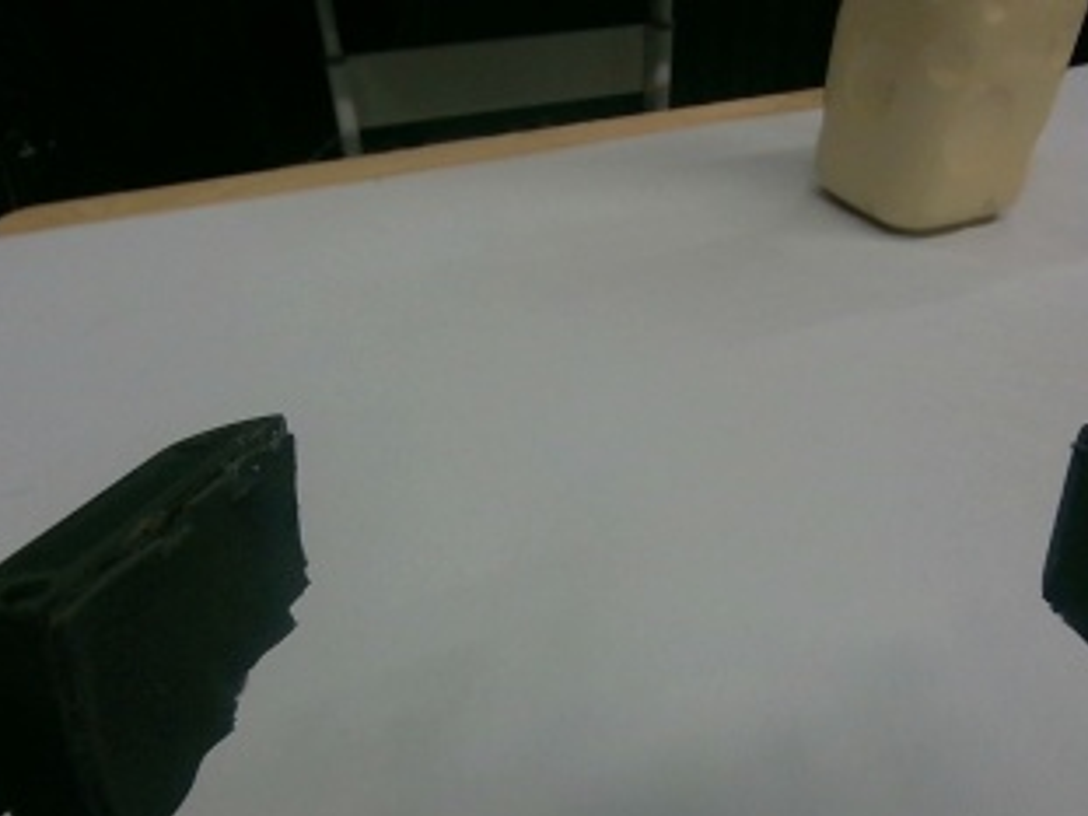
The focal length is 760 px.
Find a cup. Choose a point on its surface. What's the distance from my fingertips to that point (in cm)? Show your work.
Where the fingertips would meet: pixel (670, 465), depth ≈ 11.2 cm
Cup: pixel (935, 106), depth ≈ 32.0 cm
Forward = object depth - fingertip depth = 32.0 - 11.2 = 20.8 cm
Right of the fingertips ≈ 13.3 cm
Down from the fingertips ≈ -14.0 cm
Straight-line distance = √(forward² + right² + down²) = √(20.8² + 13.3² + (-14.0)²) = 28.4 cm
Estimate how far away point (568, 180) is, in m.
0.413
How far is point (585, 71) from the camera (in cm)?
176.9
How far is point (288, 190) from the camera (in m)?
0.440
